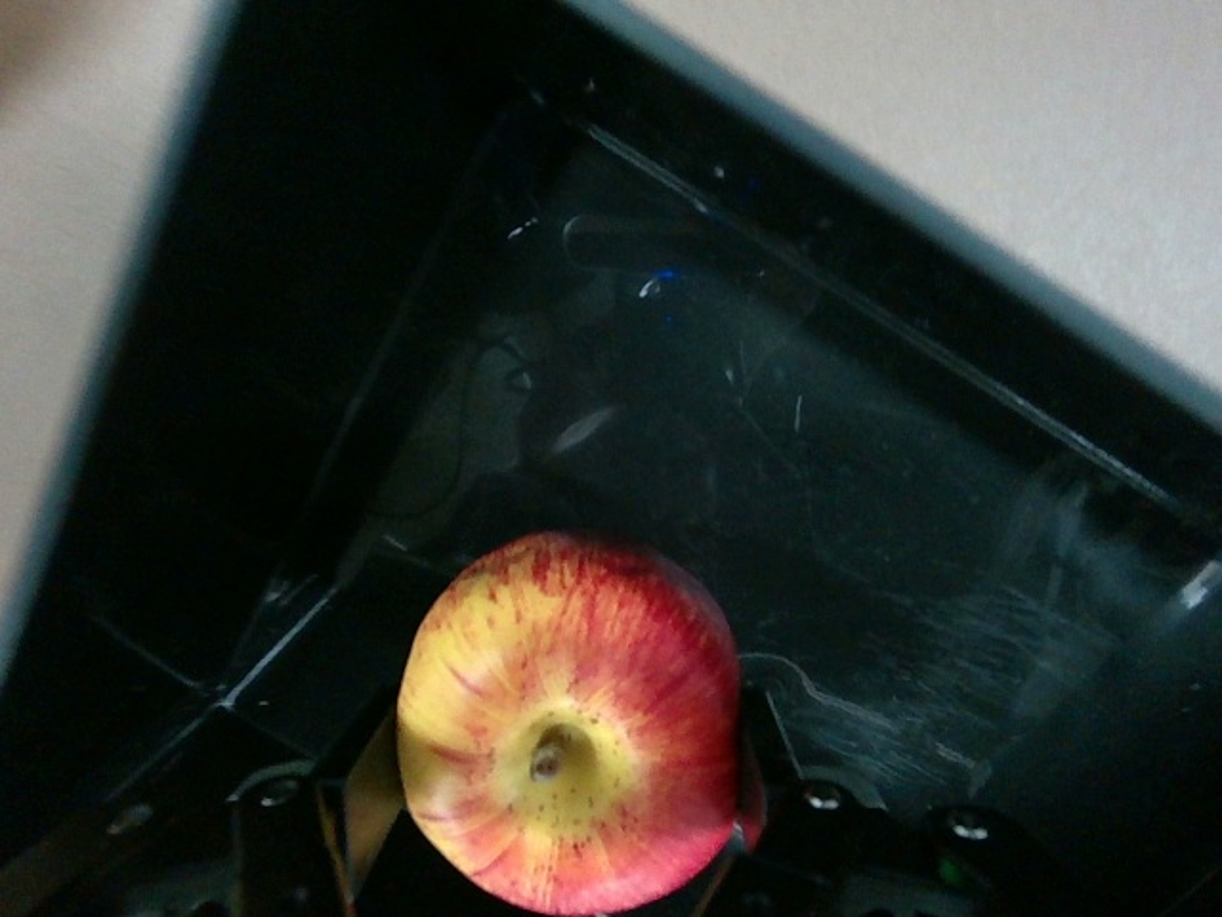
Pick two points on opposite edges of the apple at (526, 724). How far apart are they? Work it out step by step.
True size: about 6.3 cm
Endpoints: (398, 724), (736, 724)
Size in the image = 736 - 398 = 338 px
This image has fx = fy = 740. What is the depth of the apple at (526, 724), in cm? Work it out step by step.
Distance from the camera = focal length * true size / size in the image = 740 * 6.3 / 338 = 13.8 cm
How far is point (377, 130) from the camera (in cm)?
14.2
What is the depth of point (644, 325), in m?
0.198
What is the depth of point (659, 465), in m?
0.209
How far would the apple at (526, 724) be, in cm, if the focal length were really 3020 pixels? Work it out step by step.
Distance from the camera = focal length * true size / size in the image = 3020 * 6.3 / 338 = 56.3 cm
